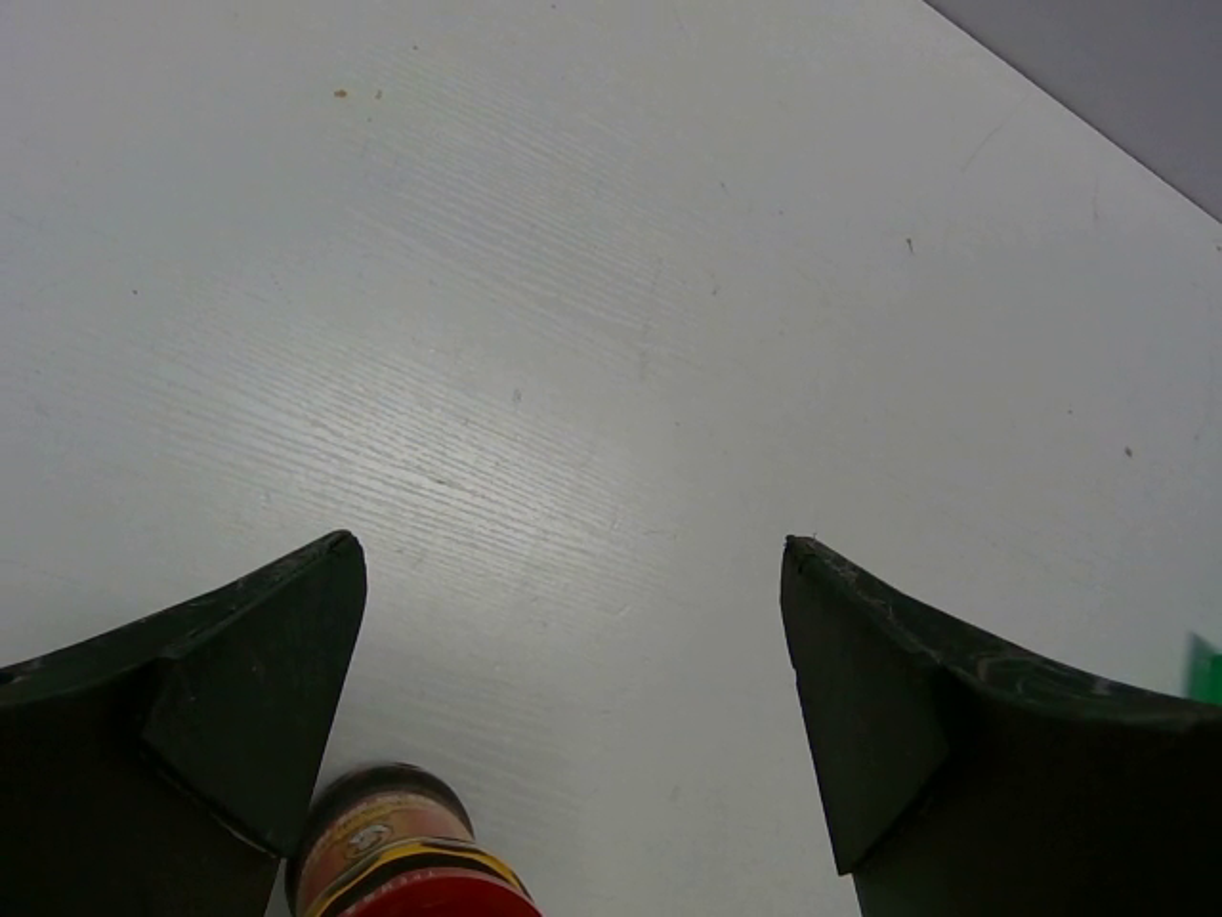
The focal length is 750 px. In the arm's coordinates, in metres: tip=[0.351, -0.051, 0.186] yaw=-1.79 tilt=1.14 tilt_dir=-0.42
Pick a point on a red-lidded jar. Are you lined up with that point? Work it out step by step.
Red-lidded jar: at (388, 845)
Where the gripper would land if lowered vertically: (416, 588)
Error right in the image: about -0.020 m
Error up in the image: about -0.072 m
Image right, in the arm's axes = (cos(yaw), sin(yaw)) = (cos(-1.79), sin(-1.79)) = (-0.217, -0.976)
Image up, in the arm's axes = (-sin(yaw), cos(yaw)) = (0.976, -0.217)
Move = error right * image right + error up * image up = -0.020 * (-0.217, -0.976) + (-0.072) * (0.976, -0.217) = (-0.066, 0.035) m
New position = tip + move = (0.351, -0.051) + (-0.066, 0.035) = (0.285, -0.016) m
Distance to move = sqrt((-0.066)^2 + 0.035^2) = 0.075 m
Lined up (within 0.02 m)? 0.075 >= 0.02, so no
